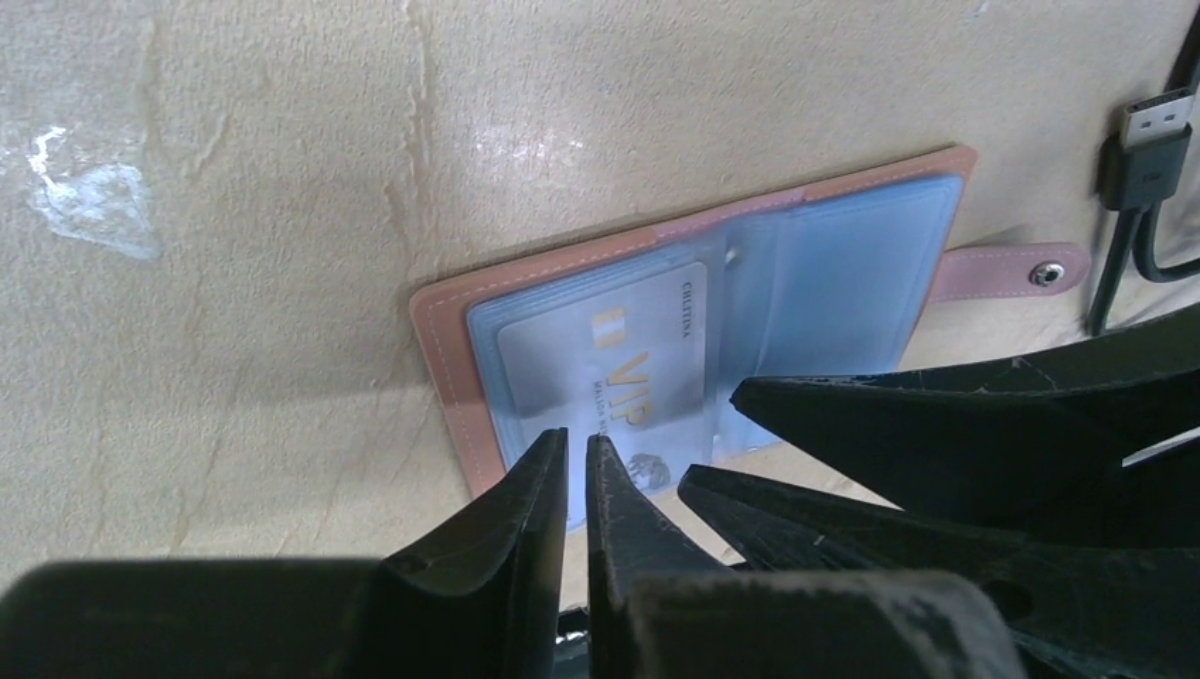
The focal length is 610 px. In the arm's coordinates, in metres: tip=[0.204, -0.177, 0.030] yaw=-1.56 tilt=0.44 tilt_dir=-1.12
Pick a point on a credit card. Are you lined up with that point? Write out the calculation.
Credit card: at (602, 354)
Spot straight below the gripper: (552, 397)
Error right in the image ≈ 0.014 m
Error up in the image ≈ 0.011 m
Image right, in the arm's axes = (cos(yaw), sin(yaw)) = (cos(-1.56), sin(-1.56)) = (0.011, -1.000)
Image up, in the arm's axes = (-sin(yaw), cos(yaw)) = (1.000, 0.011)
Move = error right × image right + error up × image up = 0.014 × (0.011, -1.000) + 0.011 × (1.000, 0.011) = (0.011, -0.014) m
Goal = tip + move = (0.204, -0.177) + (0.011, -0.014) = (0.215, -0.191) m
Length of the move = √(0.011² + (-0.014)²) = 0.018 m
Lined up (within 0.02 m)? 0.018 < 0.02, so yes
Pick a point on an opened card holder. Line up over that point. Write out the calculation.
Opened card holder: at (443, 369)
Spot straight below the gripper: (552, 397)
Error right in the image ≈ -0.026 m
Error up in the image ≈ 0.015 m
Image right, in the arm's axes = (cos(yaw), sin(yaw)) = (cos(-1.56), sin(-1.56)) = (0.011, -1.000)
Image up, in the arm's axes = (-sin(yaw), cos(yaw)) = (1.000, 0.011)
Move = error right × image right + error up × image up = -0.026 × (0.011, -1.000) + 0.015 × (1.000, 0.011) = (0.015, 0.026) m
Goal = tip + move = (0.204, -0.177) + (0.015, 0.026) = (0.219, -0.151) m
Length of the move = √(0.015² + 0.026²) = 0.030 m
Lined up already (within 0.02 m)? 0.030 ≥ 0.02, so no
